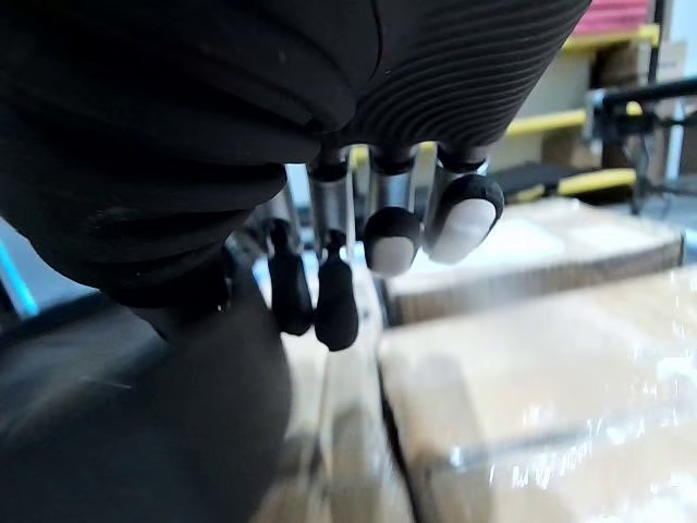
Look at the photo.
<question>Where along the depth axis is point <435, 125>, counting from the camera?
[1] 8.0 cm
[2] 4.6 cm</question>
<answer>[1]</answer>
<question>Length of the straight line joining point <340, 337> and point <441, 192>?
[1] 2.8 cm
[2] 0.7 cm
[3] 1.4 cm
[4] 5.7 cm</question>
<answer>[4]</answer>
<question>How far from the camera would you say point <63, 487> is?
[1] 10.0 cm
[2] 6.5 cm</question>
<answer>[2]</answer>
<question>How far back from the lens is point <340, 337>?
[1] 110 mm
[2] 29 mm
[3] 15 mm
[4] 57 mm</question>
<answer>[1]</answer>
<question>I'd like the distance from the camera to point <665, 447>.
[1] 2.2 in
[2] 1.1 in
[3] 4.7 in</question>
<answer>[3]</answer>
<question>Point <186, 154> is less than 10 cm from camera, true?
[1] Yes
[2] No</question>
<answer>[1]</answer>
